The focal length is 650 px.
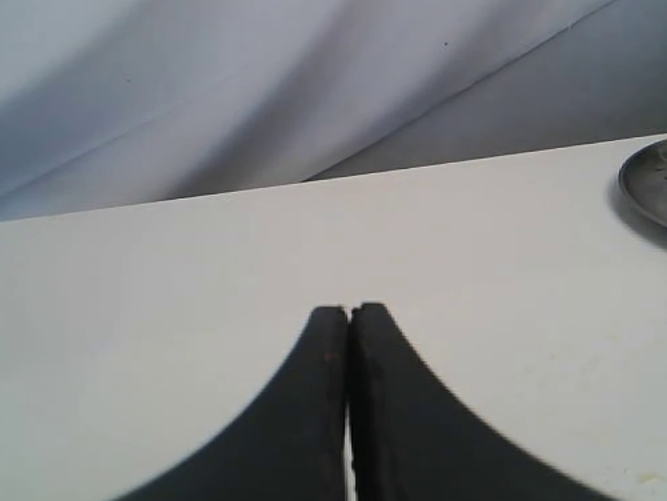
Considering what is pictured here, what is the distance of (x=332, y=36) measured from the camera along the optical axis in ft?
2.683

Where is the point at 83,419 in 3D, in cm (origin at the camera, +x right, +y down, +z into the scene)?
(-14.8, 9.9, 40.2)

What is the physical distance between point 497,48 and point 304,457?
2.872ft

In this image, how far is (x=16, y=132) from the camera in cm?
78.6

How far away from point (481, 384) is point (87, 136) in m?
0.625

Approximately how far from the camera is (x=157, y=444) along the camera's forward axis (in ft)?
1.233

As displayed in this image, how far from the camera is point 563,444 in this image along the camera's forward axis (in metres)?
0.336

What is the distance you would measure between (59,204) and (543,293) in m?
0.650

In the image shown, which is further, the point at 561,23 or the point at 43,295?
the point at 561,23

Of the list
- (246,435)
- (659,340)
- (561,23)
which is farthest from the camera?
(561,23)

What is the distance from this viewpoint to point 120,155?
83.9 centimetres

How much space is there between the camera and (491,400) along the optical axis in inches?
14.36

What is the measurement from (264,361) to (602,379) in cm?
20.0

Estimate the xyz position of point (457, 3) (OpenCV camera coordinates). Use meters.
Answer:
(0.159, -0.316, 0.821)

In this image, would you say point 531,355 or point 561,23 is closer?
point 531,355

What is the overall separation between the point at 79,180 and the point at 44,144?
6.2 centimetres

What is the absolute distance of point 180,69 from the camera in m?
0.801

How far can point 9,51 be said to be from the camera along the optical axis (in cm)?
74.0

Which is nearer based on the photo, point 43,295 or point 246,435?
point 246,435

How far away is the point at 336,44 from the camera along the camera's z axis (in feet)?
2.706

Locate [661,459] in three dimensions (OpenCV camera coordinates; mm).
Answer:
(157, 99, 323)

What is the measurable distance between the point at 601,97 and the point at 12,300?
78.2 cm

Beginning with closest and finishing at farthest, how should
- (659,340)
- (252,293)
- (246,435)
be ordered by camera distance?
(246,435)
(659,340)
(252,293)
